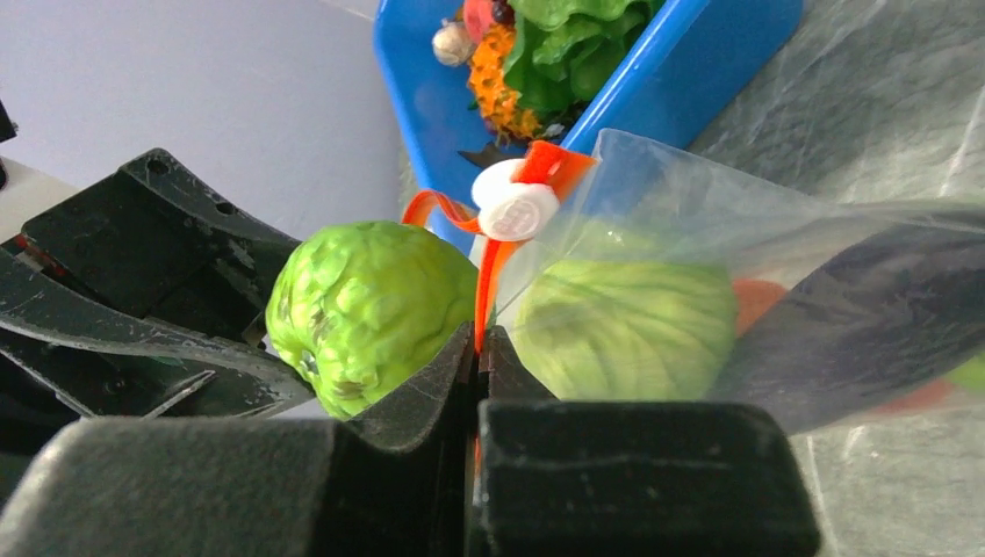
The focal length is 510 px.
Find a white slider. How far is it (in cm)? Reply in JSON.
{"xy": [518, 205], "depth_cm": 10.1}
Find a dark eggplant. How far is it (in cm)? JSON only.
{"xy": [874, 327], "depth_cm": 24.5}
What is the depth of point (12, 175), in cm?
19.8
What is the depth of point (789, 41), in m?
0.318
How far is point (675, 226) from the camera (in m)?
0.209
